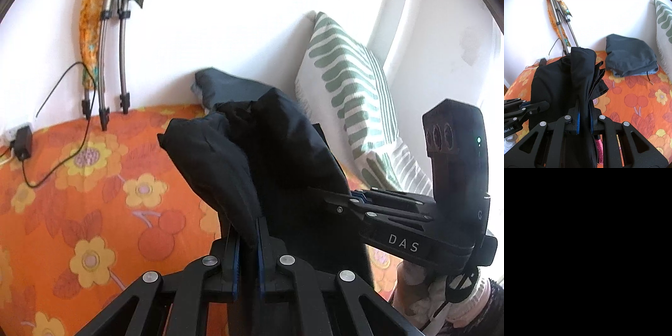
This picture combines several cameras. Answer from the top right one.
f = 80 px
What distance separates point (608, 110) from the camera in cm? Roughly is fine. Answer in JSON. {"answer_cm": 22}
Tell me the distance from the viewpoint to point (531, 55). (in cm) Roughly is fine. Answer in JSON. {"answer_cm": 54}
Which one is more in the foreground, point (628, 66) or point (613, 35)? Answer in JSON. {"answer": "point (628, 66)"}
i need the depth for point (589, 23)
(in cm) Roughly is fine. Answer in JSON. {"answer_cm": 37}
What is the distance between the camera and point (601, 123) in cm? Roughly is fine. Answer in JSON. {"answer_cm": 7}
What's the range from the camera to point (613, 83) in cm? Roughly is fine. Answer in JSON. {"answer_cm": 28}
